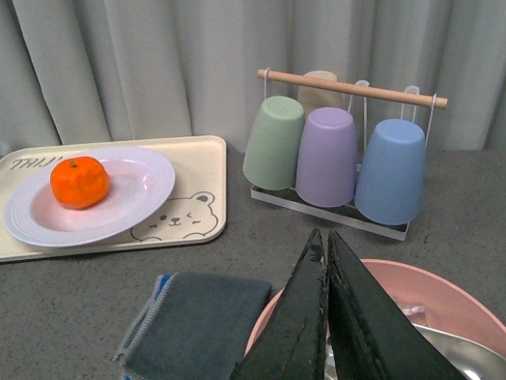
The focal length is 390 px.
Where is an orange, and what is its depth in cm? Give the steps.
Location: (79, 179)
Opposite edges: (80, 157), (80, 208)
Span in pixels = 208 - 157 = 51 px
Real span ≈ 7.2 cm
Distance = focal length · real span / span in pixels = 390 · 7.2 / 51 = 55.1 cm
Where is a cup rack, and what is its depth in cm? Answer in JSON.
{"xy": [345, 215], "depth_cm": 52.3}
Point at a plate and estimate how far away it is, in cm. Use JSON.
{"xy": [36, 219], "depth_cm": 49.7}
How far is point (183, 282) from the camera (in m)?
0.41
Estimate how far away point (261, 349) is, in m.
0.06
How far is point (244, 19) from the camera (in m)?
0.57
